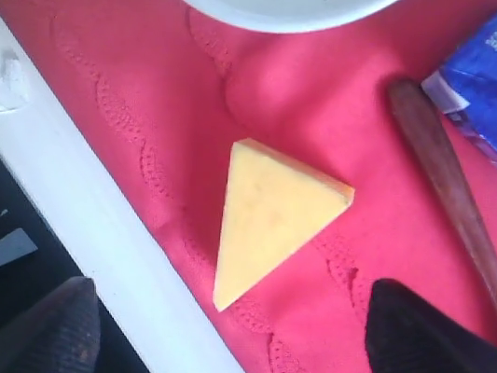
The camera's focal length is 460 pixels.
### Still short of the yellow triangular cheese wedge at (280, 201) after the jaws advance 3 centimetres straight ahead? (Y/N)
Y

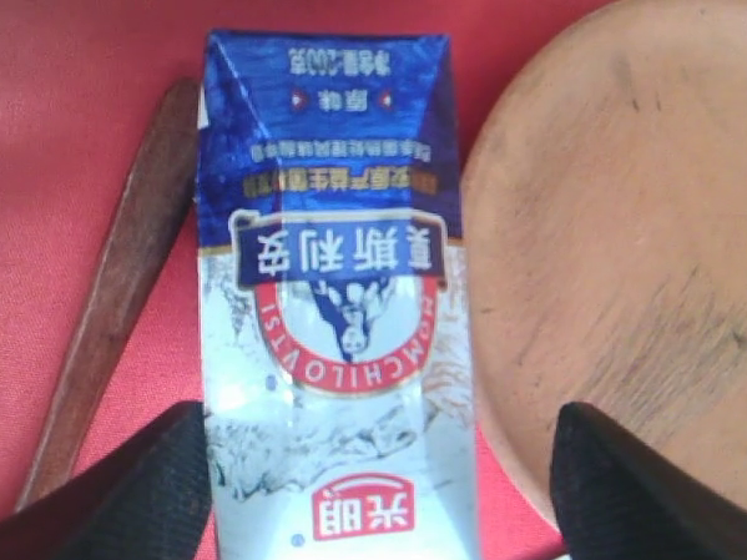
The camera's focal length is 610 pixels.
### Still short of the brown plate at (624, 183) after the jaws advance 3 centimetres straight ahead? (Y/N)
Y

